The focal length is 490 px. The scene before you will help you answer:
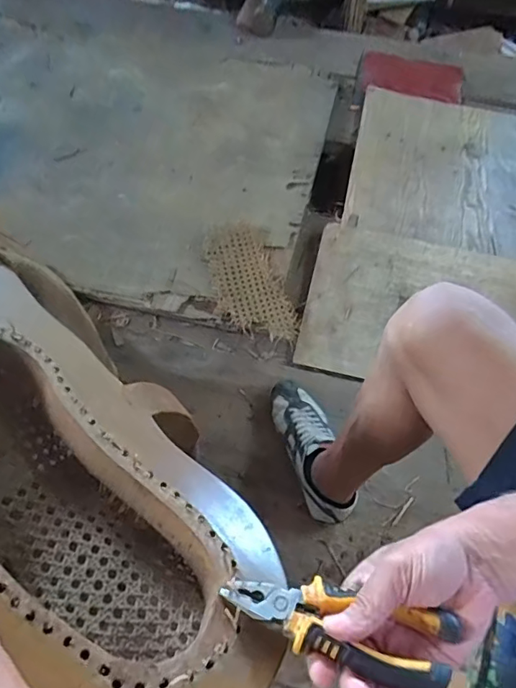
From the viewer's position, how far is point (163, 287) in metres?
1.100

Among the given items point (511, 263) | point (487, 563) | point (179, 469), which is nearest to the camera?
point (487, 563)

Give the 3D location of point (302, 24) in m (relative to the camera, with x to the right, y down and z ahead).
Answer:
(0.174, -1.246, 1.909)

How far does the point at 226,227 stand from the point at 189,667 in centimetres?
101.0

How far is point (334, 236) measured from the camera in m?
1.199

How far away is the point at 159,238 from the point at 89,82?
706mm

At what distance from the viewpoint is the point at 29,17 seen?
5.327 ft

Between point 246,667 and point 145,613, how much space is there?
0.316ft

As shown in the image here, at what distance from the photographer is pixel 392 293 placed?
1.114m

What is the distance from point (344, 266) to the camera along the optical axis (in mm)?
1144

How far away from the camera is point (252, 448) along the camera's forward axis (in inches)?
37.67

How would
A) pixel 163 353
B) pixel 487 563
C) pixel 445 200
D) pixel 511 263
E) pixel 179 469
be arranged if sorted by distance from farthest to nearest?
1. pixel 445 200
2. pixel 511 263
3. pixel 163 353
4. pixel 179 469
5. pixel 487 563

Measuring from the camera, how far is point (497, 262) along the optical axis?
1137 millimetres

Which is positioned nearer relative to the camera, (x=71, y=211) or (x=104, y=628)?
(x=104, y=628)

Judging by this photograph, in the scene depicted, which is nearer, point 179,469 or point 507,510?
point 507,510

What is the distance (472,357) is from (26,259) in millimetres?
522

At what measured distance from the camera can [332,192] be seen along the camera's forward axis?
137.1cm

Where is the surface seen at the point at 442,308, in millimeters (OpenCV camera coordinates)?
(184, -35, 492)

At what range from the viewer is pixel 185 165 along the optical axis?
134.2 cm

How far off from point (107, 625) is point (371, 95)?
156.0 cm

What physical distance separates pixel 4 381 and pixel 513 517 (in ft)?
1.578

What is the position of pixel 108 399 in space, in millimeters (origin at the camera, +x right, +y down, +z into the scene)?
(-142, 53, 465)

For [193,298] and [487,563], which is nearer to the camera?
[487,563]
